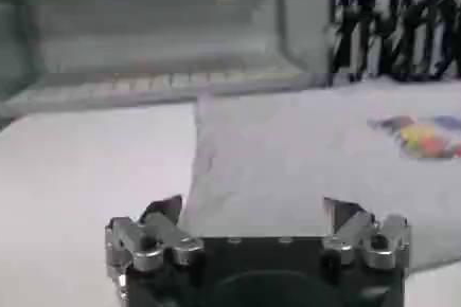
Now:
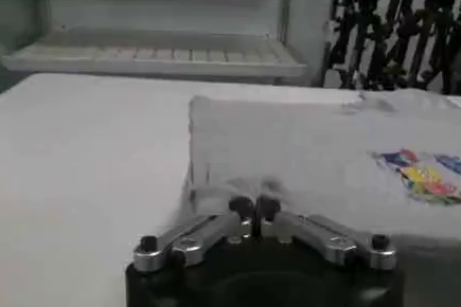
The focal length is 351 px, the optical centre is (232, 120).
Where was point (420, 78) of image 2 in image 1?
[433, 69]
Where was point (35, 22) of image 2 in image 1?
[28, 67]
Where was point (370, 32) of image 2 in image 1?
[373, 29]
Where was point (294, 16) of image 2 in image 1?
[291, 24]
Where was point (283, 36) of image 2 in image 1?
[283, 47]
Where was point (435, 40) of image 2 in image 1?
[443, 28]
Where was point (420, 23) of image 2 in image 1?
[424, 13]
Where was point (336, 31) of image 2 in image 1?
[338, 33]
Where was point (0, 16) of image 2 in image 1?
out of view
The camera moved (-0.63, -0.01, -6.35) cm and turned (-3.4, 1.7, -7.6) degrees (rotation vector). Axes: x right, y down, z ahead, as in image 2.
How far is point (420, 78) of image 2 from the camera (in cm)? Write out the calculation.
Match in image 1: (433, 69)
Lens distortion: small
With the camera's turn undone = (433, 69) rotated by (3.4, -1.7, 7.6) degrees = (427, 75)
Parallax in x = 427 − 420 = 7 px, too small to triangulate
Depth by eye ≈ 142.0 cm
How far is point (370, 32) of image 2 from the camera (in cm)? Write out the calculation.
Match in image 1: (373, 29)
Lens distortion: small
With the camera's turn undone = (373, 29) rotated by (3.4, -1.7, 7.6) degrees = (375, 27)
Parallax in x = 375 − 370 = 5 px, too small to triangulate
Depth by eye ≈ 120.3 cm
